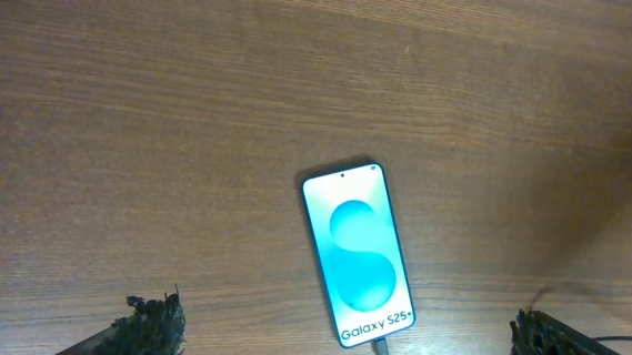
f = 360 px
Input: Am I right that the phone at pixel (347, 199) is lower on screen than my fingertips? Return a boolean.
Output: False.
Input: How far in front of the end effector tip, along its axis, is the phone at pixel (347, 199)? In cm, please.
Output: 21.3 cm.
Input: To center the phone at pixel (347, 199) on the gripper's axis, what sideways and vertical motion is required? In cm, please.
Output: 0.8 cm to the left; 6.6 cm down.
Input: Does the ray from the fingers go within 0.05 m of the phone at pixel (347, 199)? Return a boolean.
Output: false
